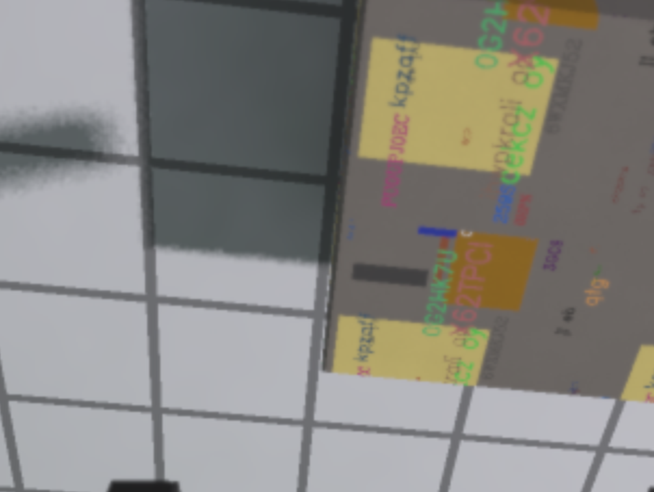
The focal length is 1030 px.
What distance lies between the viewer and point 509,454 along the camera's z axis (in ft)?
1.075

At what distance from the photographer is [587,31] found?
17.0 cm

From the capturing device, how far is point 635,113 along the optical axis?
0.590ft

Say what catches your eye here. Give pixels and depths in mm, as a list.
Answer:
- box (581, 137): 184 mm

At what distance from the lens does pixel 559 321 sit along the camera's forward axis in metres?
0.213

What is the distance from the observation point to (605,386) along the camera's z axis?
8.83 inches

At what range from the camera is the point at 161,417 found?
0.326 meters
